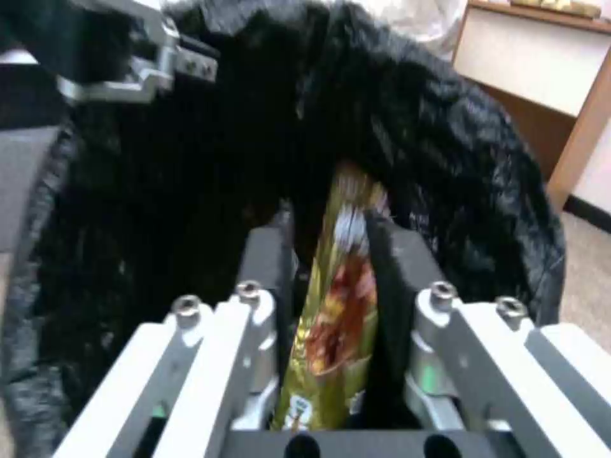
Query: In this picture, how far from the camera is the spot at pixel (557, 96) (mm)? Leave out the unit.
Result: 828
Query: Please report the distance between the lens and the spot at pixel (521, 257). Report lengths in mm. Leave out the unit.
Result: 162
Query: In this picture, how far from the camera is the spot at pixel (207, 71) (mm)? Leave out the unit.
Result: 190
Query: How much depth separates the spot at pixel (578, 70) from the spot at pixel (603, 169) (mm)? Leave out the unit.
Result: 234
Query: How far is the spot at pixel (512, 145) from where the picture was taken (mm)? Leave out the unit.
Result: 169
